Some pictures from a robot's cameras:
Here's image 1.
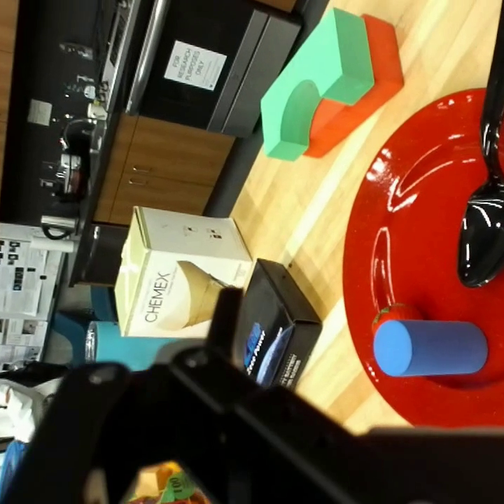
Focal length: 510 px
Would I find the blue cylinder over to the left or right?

right

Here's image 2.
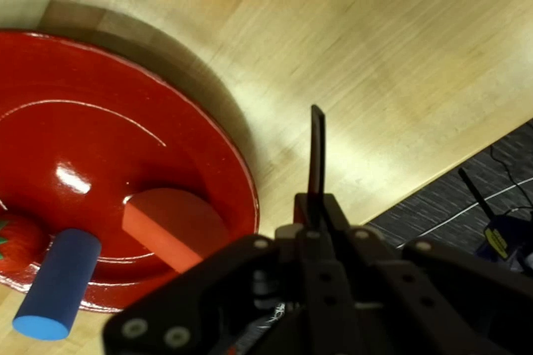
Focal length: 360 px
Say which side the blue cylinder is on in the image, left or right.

left

